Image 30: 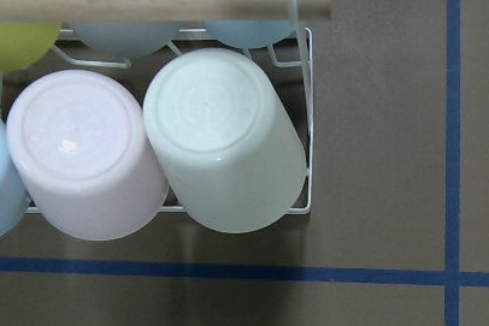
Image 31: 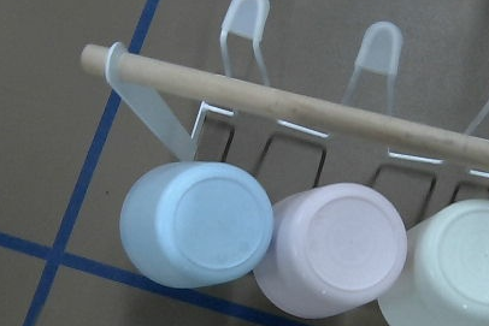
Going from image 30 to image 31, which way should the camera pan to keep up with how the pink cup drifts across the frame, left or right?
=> right
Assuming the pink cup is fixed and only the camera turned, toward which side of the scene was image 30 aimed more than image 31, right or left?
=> right
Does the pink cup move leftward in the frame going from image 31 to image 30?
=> yes
